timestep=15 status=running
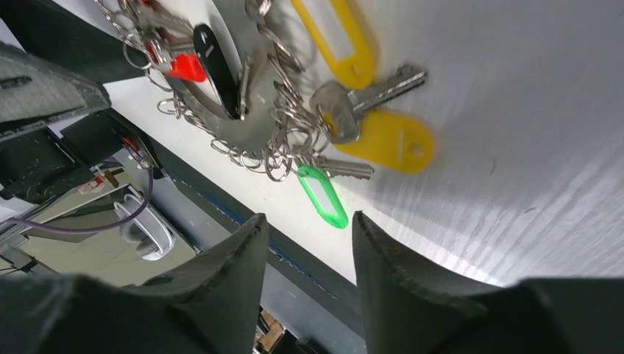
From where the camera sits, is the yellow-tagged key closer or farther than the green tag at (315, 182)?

closer

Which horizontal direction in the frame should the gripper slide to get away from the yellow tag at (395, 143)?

left

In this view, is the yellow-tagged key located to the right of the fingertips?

Yes

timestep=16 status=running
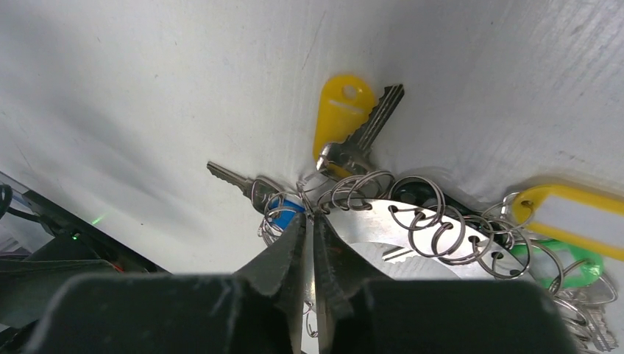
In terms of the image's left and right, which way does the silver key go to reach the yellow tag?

right

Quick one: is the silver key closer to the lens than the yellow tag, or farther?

farther

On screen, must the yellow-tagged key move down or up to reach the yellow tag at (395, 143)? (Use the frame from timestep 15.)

down

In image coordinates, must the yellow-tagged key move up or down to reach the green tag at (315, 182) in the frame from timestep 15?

down

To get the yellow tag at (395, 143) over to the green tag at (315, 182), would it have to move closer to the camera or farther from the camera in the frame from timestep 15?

farther

